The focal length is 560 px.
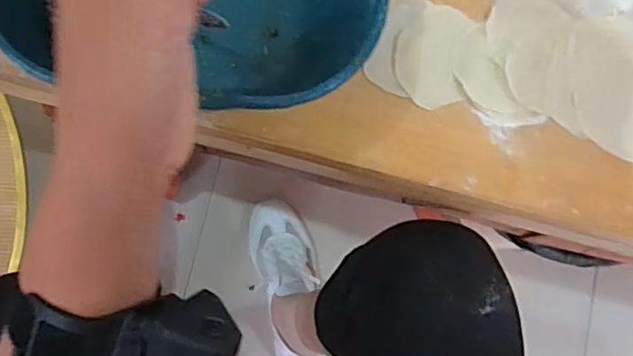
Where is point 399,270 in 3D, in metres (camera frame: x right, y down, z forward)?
(0.065, 0.077, 0.484)

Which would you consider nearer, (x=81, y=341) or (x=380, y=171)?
(x=81, y=341)

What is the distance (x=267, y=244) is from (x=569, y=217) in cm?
46.4

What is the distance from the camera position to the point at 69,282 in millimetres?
203

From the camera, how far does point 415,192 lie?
39.2 cm

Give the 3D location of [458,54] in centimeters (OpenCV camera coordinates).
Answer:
(8.8, -7.9, 38.9)

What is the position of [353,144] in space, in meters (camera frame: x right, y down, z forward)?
(0.021, -0.021, 0.371)

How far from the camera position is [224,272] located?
81.7cm

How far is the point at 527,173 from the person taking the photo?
1.284ft

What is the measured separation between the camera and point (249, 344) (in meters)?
0.789

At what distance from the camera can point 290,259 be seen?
2.598ft

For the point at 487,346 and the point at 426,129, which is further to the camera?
the point at 487,346

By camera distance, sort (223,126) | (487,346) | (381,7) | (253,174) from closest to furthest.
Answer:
(381,7)
(223,126)
(487,346)
(253,174)

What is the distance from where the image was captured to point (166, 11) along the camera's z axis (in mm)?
170

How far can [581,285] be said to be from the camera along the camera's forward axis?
2.994 feet

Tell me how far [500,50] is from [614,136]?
92 millimetres

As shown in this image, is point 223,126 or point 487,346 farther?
point 487,346

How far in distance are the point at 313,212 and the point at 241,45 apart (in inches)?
19.49

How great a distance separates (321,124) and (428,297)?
0.182 metres

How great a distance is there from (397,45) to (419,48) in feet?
0.047

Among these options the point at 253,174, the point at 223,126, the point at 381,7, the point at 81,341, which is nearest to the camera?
the point at 81,341

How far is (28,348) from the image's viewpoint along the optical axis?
8.12 inches

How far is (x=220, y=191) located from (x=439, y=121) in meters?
0.510
